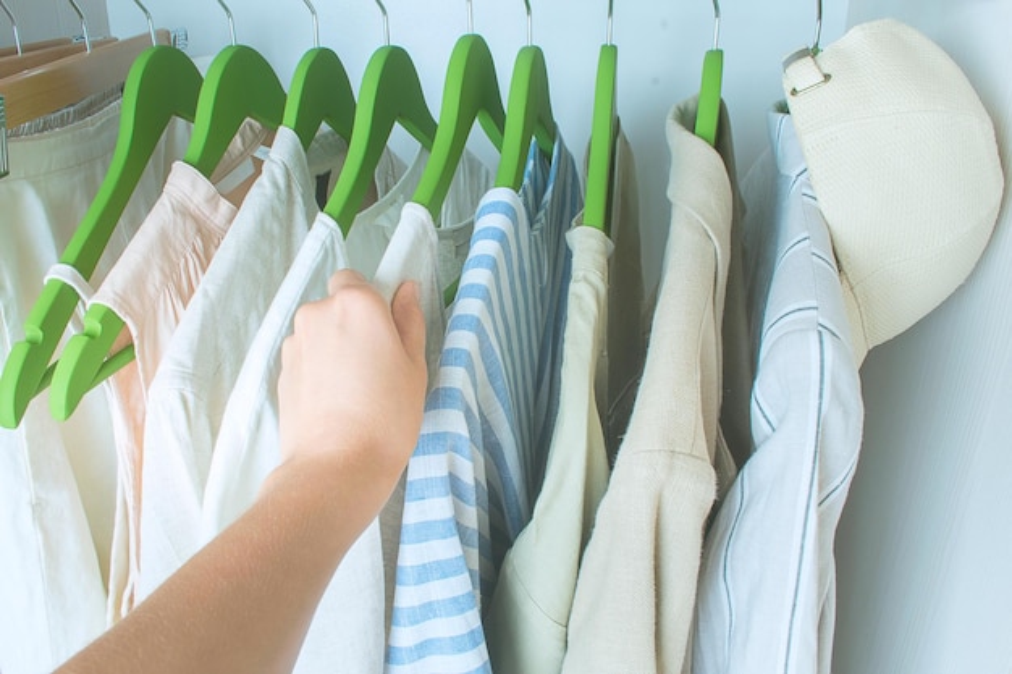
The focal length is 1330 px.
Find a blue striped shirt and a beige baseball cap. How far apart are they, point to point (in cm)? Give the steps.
Blue striped shirt: pixel (484, 424), depth ≈ 86.5 cm
Beige baseball cap: pixel (894, 172), depth ≈ 81.8 cm
Offset across the image ≈ 30.0 cm
Depth offset = 86.5 − 81.8 = 4.7 cm
Distance = √(offset across the image² + depth offset²) = √(30.0² + 4.7²) = 30.4 cm
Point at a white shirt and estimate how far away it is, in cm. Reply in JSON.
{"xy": [225, 341], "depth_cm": 88.7}
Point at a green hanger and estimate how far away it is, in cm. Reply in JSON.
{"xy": [204, 151], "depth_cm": 97.1}
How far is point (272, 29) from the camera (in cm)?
130.7
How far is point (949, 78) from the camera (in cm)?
79.9
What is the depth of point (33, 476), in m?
0.98
